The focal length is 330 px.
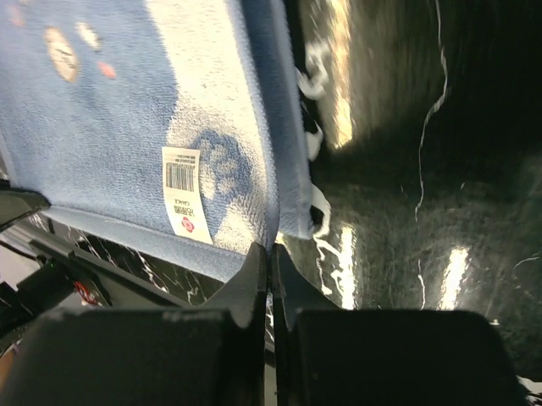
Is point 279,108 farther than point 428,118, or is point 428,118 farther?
point 279,108

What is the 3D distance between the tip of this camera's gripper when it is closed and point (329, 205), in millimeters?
39

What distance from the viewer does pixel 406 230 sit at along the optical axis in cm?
14.9

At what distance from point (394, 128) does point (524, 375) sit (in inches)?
5.49

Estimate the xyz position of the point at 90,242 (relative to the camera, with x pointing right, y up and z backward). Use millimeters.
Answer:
(-228, -44, -408)

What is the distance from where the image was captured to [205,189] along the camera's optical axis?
0.176 metres

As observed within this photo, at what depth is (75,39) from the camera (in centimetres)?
18.9

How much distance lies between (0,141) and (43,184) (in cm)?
5.6

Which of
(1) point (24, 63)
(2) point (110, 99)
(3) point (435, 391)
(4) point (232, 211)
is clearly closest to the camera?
(3) point (435, 391)

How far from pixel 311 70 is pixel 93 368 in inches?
4.94

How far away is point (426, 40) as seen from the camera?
4.10 inches

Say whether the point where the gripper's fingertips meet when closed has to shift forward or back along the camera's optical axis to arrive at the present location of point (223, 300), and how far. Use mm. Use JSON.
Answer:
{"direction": "back", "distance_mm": 67}

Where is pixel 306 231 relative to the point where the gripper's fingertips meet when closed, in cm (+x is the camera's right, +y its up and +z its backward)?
(1.9, 0.6, -3.3)

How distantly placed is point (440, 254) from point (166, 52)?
6.28 inches

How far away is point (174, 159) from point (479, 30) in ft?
0.486

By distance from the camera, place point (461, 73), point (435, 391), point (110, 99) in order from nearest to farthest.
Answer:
1. point (435, 391)
2. point (461, 73)
3. point (110, 99)

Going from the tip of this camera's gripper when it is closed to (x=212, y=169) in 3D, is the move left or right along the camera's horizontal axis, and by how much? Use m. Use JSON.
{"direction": "left", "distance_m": 0.030}

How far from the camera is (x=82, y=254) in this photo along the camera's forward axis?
458 millimetres

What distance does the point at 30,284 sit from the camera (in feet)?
1.580

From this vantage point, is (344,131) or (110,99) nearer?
(344,131)

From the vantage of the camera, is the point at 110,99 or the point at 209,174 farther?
the point at 110,99

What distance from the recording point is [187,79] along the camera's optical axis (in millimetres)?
162

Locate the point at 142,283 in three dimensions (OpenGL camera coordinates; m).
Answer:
(-0.156, -0.091, -0.390)

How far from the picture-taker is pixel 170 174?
0.188 m

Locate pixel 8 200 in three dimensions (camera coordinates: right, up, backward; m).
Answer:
(-0.211, 0.005, -0.260)

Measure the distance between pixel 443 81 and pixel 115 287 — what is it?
1.524 feet

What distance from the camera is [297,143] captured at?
6.06 inches
